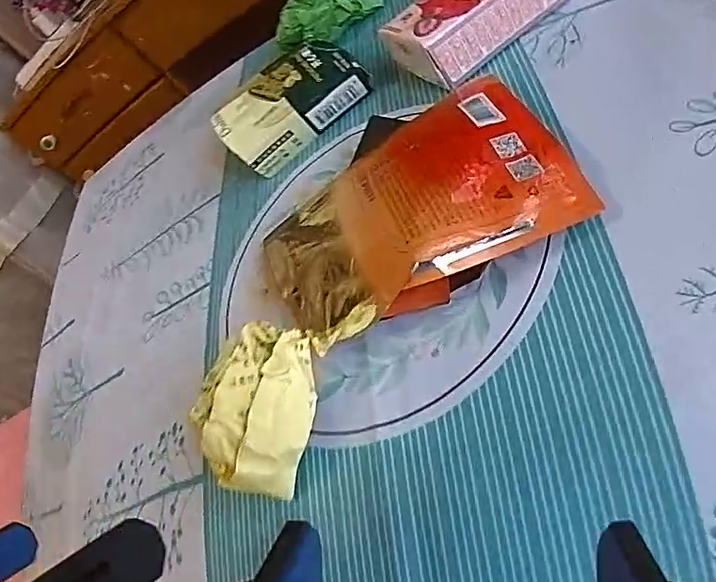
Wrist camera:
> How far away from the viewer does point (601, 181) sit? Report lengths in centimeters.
Approximately 24.3 centimeters.
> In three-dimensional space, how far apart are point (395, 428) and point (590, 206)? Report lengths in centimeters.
Approximately 12.5 centimeters.
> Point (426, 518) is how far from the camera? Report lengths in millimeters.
Approximately 213 millimeters.
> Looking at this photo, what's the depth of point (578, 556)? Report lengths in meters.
Approximately 0.174 meters.
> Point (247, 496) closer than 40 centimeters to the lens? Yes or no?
Yes.
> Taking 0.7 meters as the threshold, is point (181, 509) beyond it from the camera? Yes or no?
No.
